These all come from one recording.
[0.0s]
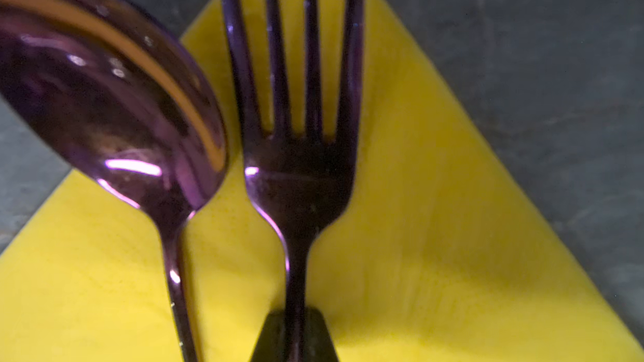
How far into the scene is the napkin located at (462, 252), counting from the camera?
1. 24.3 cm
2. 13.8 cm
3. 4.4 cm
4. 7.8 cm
4
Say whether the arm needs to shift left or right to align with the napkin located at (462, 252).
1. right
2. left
1
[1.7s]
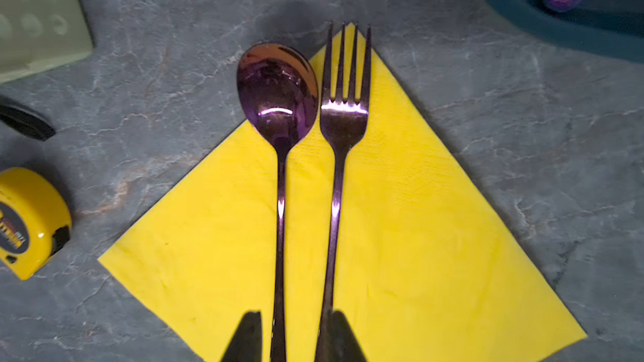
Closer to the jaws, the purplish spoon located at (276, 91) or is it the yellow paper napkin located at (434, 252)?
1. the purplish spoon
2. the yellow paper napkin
1
